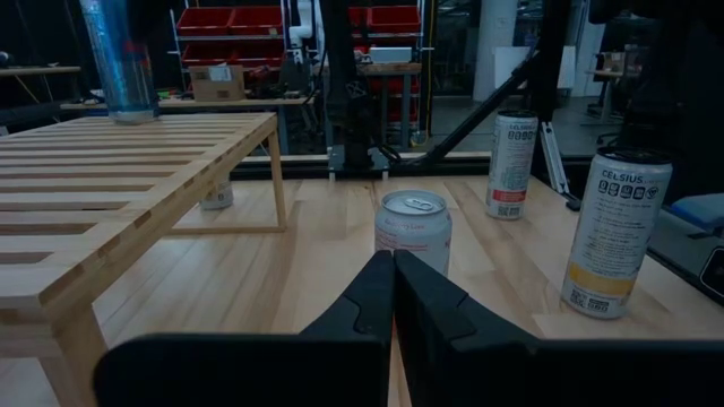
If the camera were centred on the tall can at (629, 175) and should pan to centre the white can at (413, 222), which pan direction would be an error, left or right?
right
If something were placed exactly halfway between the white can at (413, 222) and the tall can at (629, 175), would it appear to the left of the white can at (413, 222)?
no
